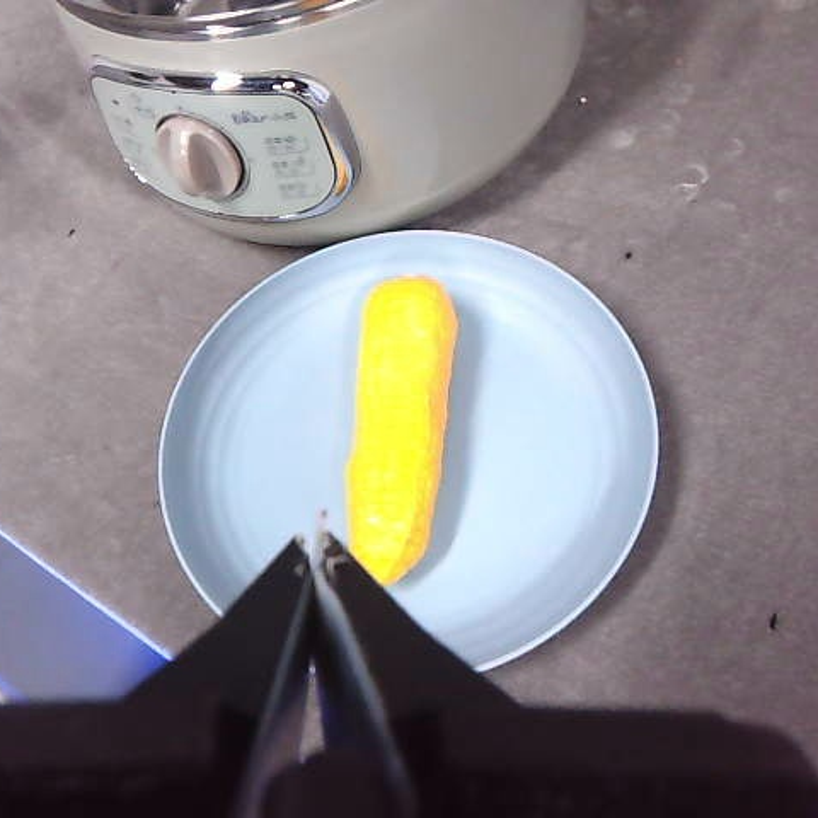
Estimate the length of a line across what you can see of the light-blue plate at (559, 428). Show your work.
Actual span ~ 20.0 cm
Edge pixels: (174, 387), (654, 491)
Span in pixels = sqrt((654 - 174)**2 + (491 - 387)**2) = 491 px
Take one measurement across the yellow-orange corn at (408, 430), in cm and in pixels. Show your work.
Actual span ~ 3.8 cm
Edge pixels: (354, 425), (447, 434)
Span in pixels = sqrt((447 - 354)**2 + (434 - 425)**2) = 93 px
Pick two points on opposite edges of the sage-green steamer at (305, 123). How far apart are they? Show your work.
Actual span ~ 19.9 cm
Edge pixels: (106, 123), (544, 123)
Span in pixels = 544 - 106 = 438 px
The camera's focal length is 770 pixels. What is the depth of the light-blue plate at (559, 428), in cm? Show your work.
Depth = focal length * actual span / span in pixels = 770 * 20.0 / 491 = 31.4 cm
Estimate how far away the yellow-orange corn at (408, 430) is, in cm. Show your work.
Depth = focal length * actual span / span in pixels = 770 * 3.8 / 93 = 31.5 cm
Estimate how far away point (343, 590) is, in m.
0.11
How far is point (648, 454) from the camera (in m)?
0.28
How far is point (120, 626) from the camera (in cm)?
32.5
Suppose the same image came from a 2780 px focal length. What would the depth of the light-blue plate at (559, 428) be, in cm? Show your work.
Depth = focal length * actual span / span in pixels = 2780 * 20.0 / 491 = 113.2 cm
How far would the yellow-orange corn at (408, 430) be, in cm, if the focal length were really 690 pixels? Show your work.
Depth = focal length * actual span / span in pixels = 690 * 3.8 / 93 = 28.2 cm
